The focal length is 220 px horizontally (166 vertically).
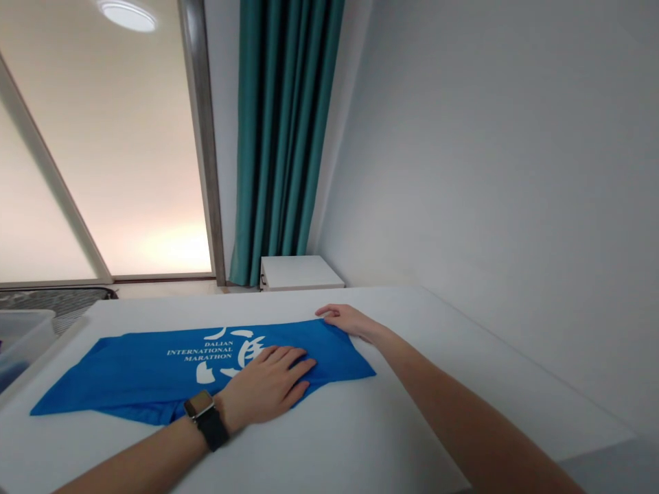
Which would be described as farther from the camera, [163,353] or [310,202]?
[310,202]

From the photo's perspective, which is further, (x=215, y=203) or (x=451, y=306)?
(x=215, y=203)

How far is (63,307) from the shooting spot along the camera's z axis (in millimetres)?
592

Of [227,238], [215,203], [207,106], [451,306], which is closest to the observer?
[451,306]

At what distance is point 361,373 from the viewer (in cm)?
38.8

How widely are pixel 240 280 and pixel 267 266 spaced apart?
372mm

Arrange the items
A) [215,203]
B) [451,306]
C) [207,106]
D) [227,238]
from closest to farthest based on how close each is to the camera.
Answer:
[451,306], [207,106], [215,203], [227,238]

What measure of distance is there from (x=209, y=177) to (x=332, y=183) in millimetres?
725

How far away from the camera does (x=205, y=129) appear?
3.228 feet

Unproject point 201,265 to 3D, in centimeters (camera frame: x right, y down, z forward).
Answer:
(-107.5, 20.0, 163.6)

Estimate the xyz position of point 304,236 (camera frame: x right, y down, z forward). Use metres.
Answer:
(-0.174, -0.092, 1.410)

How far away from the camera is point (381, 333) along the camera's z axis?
379 millimetres

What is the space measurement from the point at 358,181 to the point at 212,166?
2.569 feet

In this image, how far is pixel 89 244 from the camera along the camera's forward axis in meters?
1.23

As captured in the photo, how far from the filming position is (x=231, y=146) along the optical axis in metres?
1.01

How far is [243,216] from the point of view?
120.2 cm

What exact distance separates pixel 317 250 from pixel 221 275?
2.634ft

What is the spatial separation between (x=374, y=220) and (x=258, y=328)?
752 millimetres

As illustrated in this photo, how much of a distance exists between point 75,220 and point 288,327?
1742 millimetres

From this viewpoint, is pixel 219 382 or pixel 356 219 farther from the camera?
pixel 356 219

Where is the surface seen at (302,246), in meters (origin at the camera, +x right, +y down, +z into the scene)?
(-0.191, -0.002, 1.461)

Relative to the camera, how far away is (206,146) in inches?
40.24

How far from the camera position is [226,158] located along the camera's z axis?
1.05 metres
